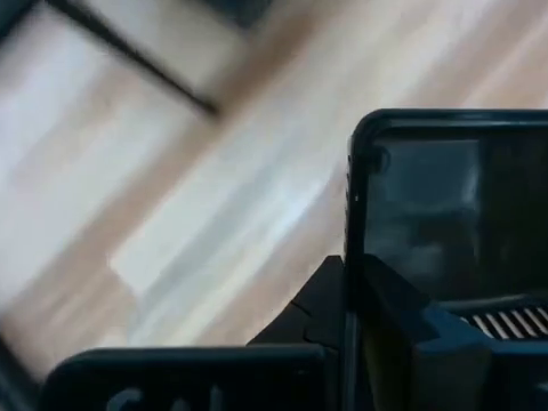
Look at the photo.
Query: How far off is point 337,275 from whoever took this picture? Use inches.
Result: 3.5 inches
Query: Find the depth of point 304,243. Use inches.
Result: 11.4 inches
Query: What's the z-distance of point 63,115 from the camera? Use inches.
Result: 14.0 inches
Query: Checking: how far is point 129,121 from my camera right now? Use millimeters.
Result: 340 millimeters
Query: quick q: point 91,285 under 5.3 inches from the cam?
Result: No
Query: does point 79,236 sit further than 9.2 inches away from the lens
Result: Yes
